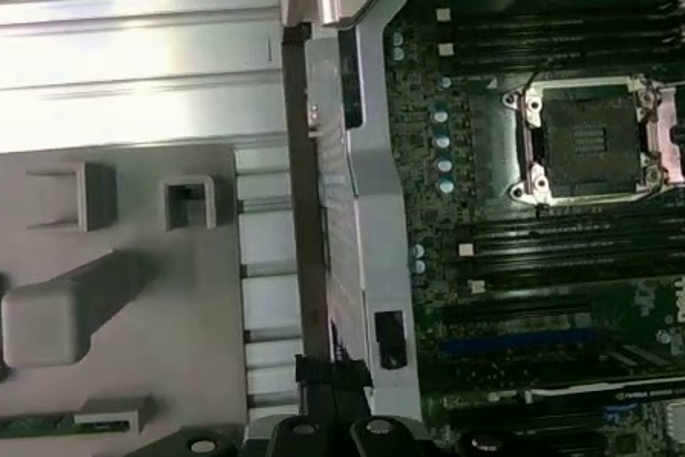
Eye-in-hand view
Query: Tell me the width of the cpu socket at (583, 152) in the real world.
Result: 79 millimetres
